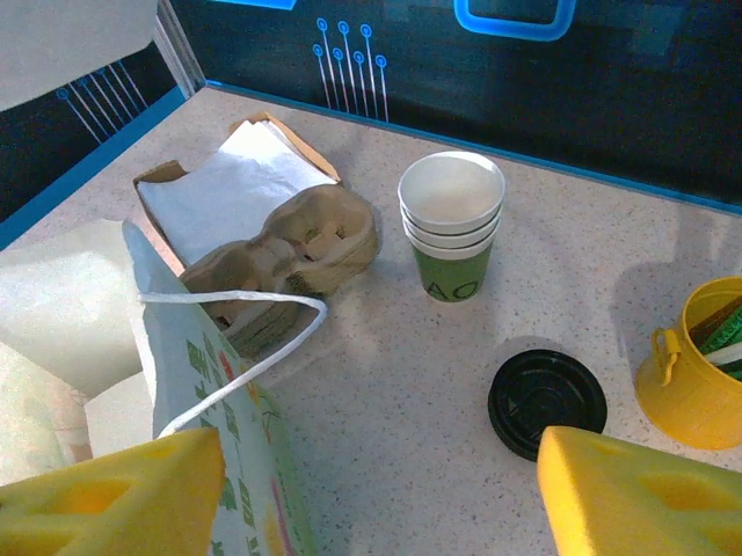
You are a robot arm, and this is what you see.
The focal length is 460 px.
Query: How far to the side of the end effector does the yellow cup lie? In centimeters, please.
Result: 22.6 to the right
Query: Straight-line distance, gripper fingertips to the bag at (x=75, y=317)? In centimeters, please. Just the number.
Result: 24.7
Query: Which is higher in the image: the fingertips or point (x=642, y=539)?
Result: the fingertips
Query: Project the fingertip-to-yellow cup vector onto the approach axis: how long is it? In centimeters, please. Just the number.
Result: 18.9
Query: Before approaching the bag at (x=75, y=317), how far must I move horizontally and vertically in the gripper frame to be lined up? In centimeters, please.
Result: 17.7 to the left, 6.4 down
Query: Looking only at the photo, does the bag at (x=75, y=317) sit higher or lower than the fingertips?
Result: higher
